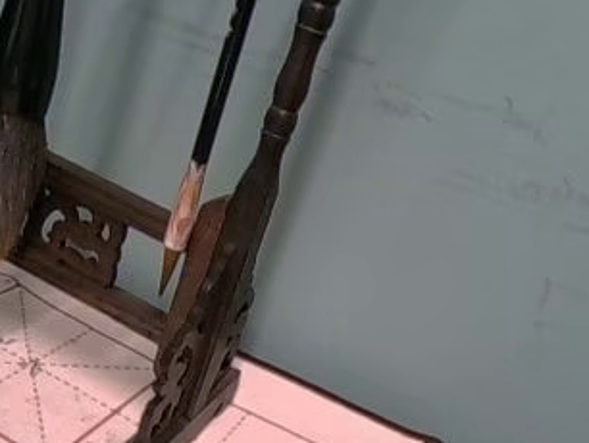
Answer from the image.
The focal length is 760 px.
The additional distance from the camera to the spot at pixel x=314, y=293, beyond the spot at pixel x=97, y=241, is 8 centimetres.
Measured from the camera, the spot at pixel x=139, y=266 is 43 centimetres away.
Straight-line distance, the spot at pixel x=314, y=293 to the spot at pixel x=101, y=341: 12 centimetres.
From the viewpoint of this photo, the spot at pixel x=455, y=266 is 39 centimetres away.
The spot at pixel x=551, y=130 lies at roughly 36 centimetres from the camera.
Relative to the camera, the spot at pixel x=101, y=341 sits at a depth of 40 centimetres.
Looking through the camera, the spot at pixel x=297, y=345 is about 43 centimetres away.
